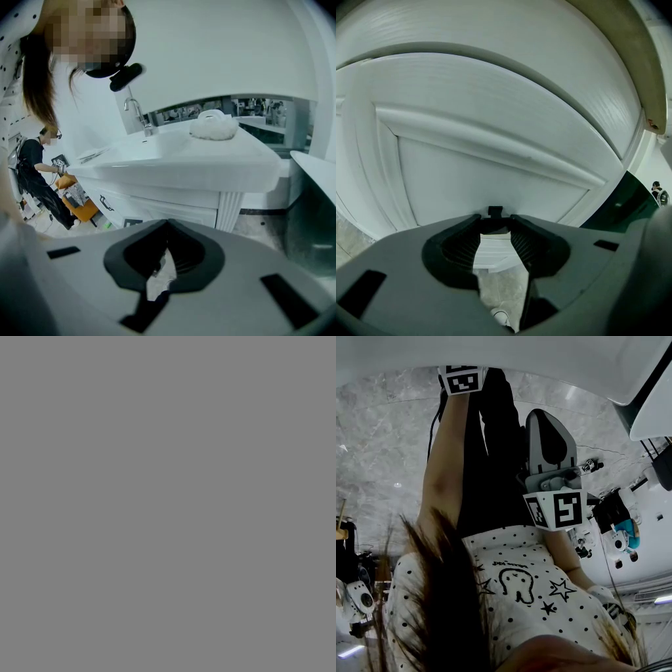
range to the drawer at (480, 157): 6.8 centimeters
camera-to-spot at (514, 197) distance: 9.7 centimeters
foreground pick, the spot at (517, 173) vs the spot at (548, 195): the spot at (517, 173)
